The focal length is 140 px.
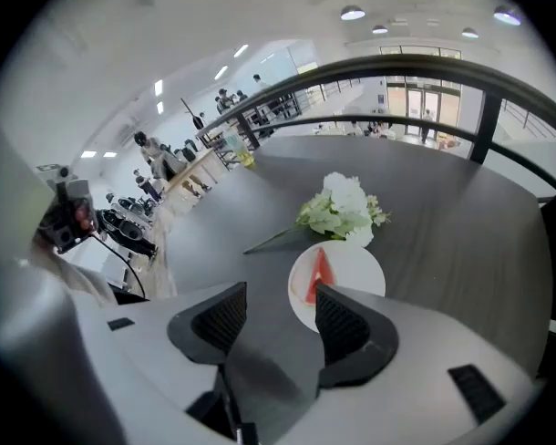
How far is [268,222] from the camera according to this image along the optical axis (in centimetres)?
34.3

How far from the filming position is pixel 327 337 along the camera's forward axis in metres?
0.085

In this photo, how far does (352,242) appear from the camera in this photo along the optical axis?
0.203 meters

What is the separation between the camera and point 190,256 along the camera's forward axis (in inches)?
16.02

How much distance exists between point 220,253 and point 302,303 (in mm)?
256

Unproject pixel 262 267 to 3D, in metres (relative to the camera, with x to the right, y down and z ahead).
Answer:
(-0.031, 0.093, 0.275)

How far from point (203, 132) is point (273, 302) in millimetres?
2216

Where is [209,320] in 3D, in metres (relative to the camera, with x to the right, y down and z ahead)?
(-0.038, 0.055, 0.064)

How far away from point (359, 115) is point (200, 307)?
0.696 meters

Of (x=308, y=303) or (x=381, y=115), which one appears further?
(x=381, y=115)

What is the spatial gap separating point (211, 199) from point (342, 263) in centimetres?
57.6

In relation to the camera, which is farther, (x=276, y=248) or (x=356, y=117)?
(x=356, y=117)

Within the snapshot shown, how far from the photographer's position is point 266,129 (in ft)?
2.881

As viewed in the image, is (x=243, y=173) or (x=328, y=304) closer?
(x=328, y=304)

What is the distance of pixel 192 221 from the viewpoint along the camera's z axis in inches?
21.58

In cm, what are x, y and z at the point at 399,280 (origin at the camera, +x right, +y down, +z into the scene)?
(17.8, 8.7, 15.6)

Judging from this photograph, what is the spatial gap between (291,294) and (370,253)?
140 millimetres

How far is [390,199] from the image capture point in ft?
0.755

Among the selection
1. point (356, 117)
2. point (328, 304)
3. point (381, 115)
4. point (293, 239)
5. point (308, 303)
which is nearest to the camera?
point (328, 304)

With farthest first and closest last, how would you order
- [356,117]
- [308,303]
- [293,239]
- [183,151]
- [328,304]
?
[183,151], [356,117], [293,239], [308,303], [328,304]

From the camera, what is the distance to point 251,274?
0.278 meters

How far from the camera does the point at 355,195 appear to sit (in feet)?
0.620

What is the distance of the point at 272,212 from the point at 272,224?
3.9 cm
